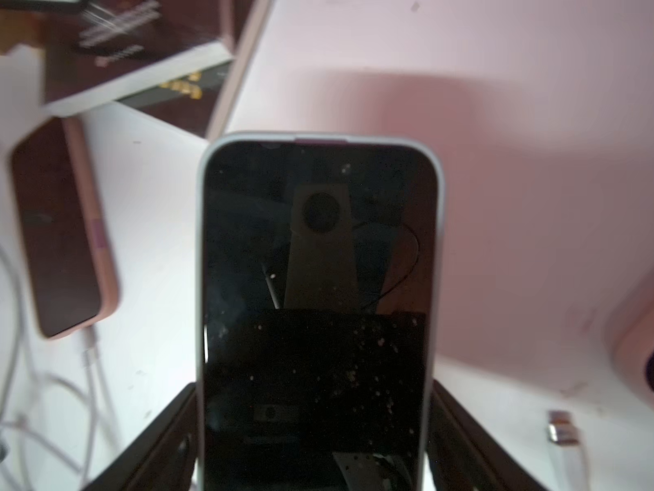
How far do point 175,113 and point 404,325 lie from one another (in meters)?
0.171

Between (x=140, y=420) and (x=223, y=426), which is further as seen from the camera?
(x=140, y=420)

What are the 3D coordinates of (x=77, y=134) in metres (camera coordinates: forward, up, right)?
(0.190, 0.077, -0.186)

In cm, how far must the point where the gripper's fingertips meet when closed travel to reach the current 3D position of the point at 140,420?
15.2

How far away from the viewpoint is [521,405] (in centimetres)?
12.8

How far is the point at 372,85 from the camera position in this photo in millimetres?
149

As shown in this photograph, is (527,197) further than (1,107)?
No

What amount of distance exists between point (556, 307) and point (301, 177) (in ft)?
0.405

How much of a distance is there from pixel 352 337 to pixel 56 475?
0.265 meters

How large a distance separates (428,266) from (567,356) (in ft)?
0.298

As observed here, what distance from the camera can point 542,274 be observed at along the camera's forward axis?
12.8cm

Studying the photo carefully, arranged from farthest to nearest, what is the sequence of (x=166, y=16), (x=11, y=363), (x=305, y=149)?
(x=11, y=363) > (x=166, y=16) > (x=305, y=149)

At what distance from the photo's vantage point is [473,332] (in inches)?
5.24

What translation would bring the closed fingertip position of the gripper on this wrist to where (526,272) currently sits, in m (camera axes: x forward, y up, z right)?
(0.033, 0.038, 0.094)

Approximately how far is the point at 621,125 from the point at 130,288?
0.276 metres

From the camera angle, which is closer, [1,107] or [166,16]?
[166,16]

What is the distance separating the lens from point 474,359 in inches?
5.22

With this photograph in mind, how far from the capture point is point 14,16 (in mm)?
158

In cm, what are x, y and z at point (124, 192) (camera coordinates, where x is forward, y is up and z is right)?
(18.6, 3.5, -14.5)

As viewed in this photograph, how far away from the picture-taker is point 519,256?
0.427 ft

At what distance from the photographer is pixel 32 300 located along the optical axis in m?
0.191

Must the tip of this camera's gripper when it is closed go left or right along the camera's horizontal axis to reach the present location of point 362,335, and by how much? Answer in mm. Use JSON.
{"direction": "right", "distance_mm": 17}

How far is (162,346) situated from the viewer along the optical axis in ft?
0.568

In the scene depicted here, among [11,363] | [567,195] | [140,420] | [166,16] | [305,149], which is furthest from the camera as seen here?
[11,363]

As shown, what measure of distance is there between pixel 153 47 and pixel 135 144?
0.064 metres

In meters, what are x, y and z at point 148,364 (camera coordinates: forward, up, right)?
(0.175, -0.073, -0.118)

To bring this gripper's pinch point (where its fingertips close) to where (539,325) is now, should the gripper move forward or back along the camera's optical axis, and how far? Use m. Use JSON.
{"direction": "forward", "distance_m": 0.032}
